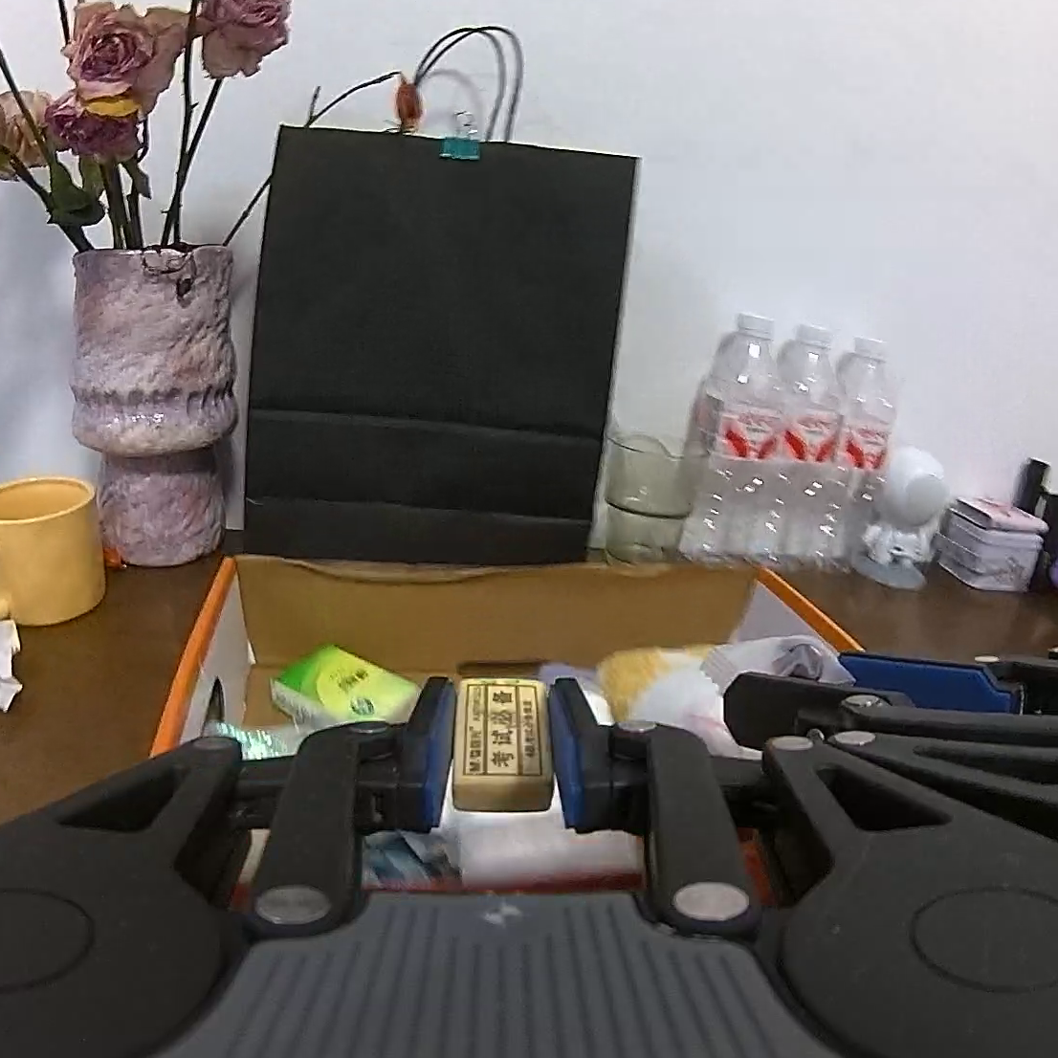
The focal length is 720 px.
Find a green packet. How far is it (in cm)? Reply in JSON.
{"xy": [329, 689], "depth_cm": 35.9}
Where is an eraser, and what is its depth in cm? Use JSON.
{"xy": [499, 715], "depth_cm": 13.1}
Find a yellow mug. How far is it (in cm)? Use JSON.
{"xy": [32, 550], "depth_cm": 38.8}
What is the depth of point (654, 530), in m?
0.598
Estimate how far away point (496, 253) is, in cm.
46.4
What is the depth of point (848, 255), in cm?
59.2
